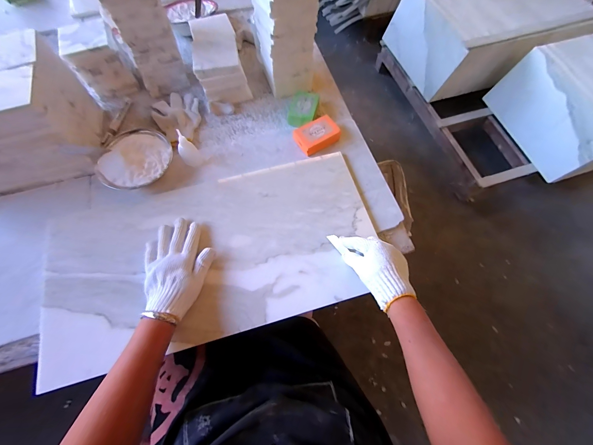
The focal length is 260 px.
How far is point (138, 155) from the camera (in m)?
0.521
